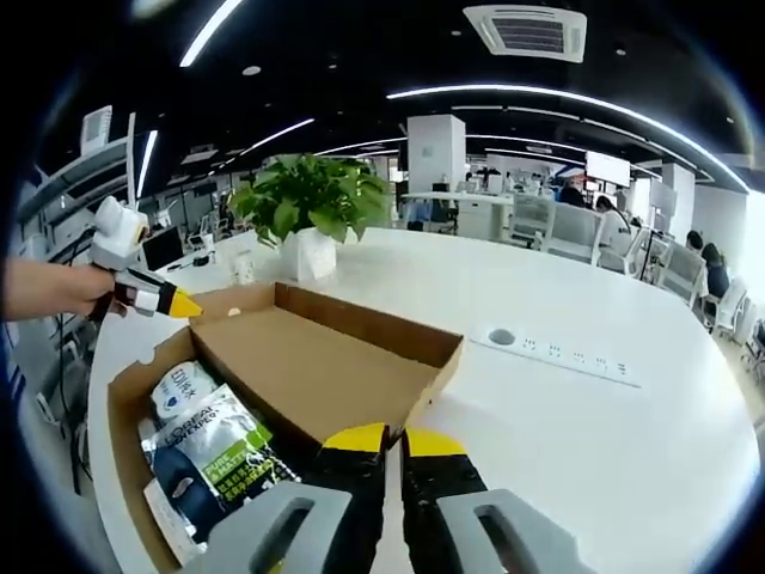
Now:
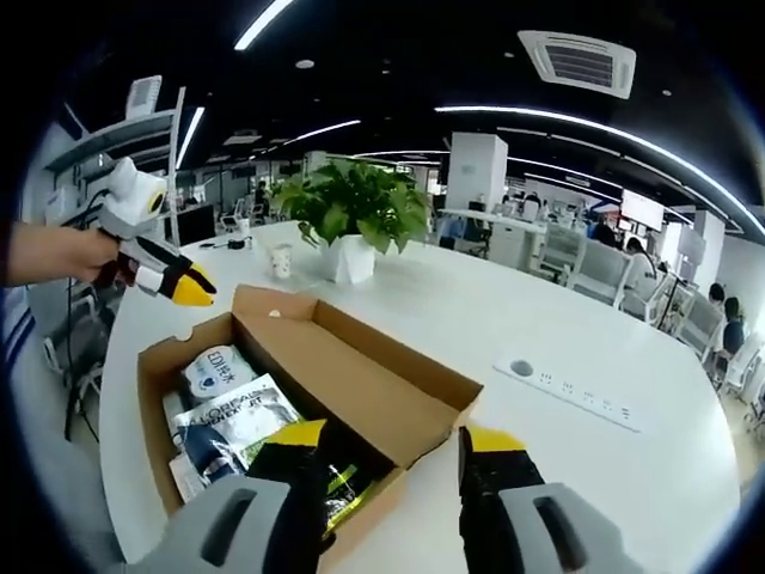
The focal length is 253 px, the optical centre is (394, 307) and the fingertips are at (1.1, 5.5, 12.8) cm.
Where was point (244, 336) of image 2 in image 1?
[201, 347]
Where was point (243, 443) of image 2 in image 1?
[205, 459]
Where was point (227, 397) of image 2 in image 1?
[188, 414]
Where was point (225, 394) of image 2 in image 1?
[186, 410]
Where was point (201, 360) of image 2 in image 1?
[166, 380]
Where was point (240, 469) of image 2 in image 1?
[204, 488]
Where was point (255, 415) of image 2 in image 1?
[215, 428]
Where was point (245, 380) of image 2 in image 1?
[205, 394]
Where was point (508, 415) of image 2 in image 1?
[492, 388]
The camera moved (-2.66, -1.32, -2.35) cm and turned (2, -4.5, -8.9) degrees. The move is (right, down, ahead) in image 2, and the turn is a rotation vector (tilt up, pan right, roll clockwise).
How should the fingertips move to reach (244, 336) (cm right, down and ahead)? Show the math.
In image 1: (201, 347)
Lens distortion: too large to triangulate
Estimated depth ≈ 26.8 cm
Right of the camera ≈ -18.2 cm
Down from the camera ≈ 3.5 cm
From the fingertips = (right, down, depth) - fingertips = (-18.2, 3.5, 26.8) - (1.1, 5.5, 12.8) = (-19.3, -2.0, 14.0) cm
Would closing now pinch that exact spot? no
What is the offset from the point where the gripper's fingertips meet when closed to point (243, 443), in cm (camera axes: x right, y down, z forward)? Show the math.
In image 1: (205, 459)
Lens distortion: too large to triangulate
Estimated depth ≈ 15.5 cm
Right of the camera ≈ -12.1 cm
Down from the camera ≈ 10.8 cm
From the fingertips = (right, down, depth) - fingertips = (-12.1, 10.8, 15.5) - (1.1, 5.5, 12.8) = (-13.2, 5.3, 2.7) cm
Would closing now pinch that exact spot? no
